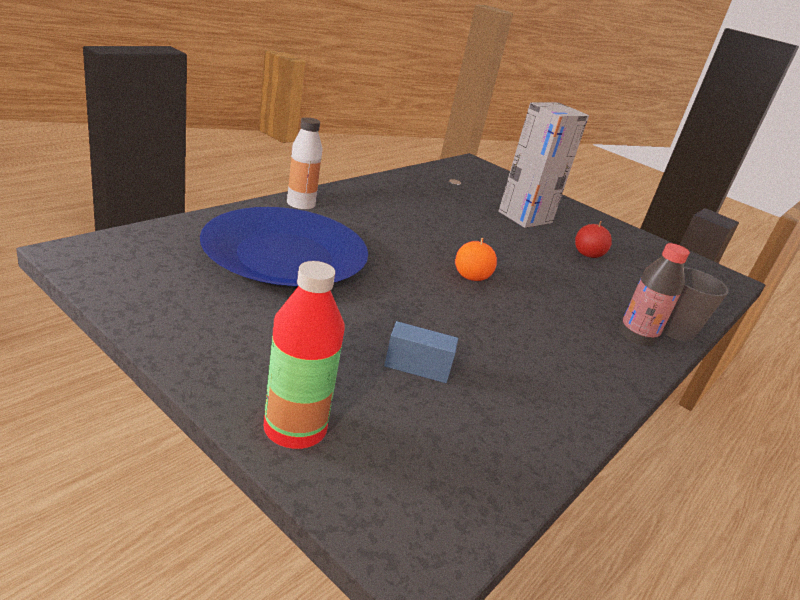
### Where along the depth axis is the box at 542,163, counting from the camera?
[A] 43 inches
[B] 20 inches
[A] 43 inches

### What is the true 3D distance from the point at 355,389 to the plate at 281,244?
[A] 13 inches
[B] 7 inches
[A] 13 inches

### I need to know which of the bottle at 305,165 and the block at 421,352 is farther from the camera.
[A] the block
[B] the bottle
[B] the bottle

